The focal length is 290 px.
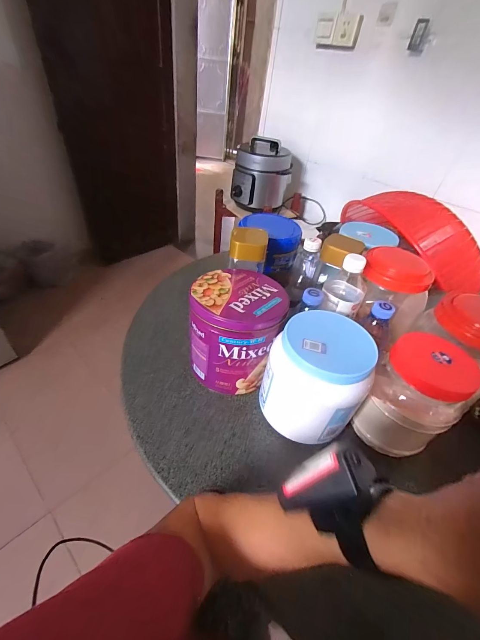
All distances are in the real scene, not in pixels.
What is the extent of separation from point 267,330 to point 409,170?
43.53 inches

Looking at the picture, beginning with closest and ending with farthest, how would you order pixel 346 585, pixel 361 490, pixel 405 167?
pixel 361 490, pixel 346 585, pixel 405 167

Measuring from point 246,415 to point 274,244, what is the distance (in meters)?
0.315

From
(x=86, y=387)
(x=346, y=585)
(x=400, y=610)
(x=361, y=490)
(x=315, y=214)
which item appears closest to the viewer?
(x=361, y=490)

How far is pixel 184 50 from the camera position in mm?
1556

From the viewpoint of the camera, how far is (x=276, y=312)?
0.415 meters

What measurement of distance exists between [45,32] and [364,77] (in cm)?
135.5

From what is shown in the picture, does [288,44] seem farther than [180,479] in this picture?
Yes

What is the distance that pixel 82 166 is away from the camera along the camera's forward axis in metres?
1.714

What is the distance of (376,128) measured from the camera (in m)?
1.141

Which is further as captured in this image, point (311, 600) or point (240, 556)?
point (311, 600)

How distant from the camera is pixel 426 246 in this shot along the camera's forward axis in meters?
0.813

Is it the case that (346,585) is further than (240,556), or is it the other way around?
(346,585)

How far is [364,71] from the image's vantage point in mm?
1077

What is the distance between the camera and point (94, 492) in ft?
3.435

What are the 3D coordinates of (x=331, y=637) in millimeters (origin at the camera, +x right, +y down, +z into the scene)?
(95, 330, 288)

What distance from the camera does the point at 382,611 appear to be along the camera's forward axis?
282 mm

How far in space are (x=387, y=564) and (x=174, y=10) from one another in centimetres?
215.7

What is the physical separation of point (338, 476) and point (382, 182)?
1309mm

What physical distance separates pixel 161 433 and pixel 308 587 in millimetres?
259

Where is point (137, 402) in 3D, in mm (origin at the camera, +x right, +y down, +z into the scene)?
(-166, 134, 452)

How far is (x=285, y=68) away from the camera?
121.6 centimetres

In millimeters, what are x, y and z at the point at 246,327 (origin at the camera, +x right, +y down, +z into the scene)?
(7, 11, 393)
